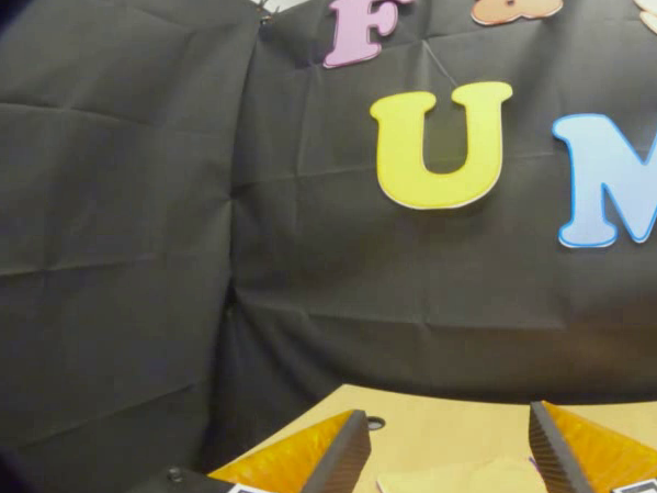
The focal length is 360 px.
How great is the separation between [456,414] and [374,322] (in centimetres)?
32.5

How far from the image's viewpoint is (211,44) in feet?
3.95

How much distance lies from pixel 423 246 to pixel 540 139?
0.39m

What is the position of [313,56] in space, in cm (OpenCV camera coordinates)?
(-11.4, -76.5, 111.0)

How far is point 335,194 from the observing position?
95.9 cm

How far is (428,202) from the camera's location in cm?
80.6

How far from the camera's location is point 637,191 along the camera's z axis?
0.51 metres

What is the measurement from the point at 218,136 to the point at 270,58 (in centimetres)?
41.3

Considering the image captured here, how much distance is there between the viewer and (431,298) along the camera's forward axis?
0.77 m

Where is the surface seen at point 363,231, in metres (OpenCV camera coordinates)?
(0.089, -0.044, 0.893)

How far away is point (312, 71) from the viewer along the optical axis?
1.09 metres

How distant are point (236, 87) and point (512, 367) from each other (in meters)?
1.45

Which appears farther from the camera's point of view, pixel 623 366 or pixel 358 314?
pixel 358 314

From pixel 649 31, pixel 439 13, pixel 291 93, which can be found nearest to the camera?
pixel 649 31

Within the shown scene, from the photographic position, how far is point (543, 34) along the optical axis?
2.122 ft

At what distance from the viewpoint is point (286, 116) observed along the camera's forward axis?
3.665 ft

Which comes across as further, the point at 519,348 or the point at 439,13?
the point at 439,13
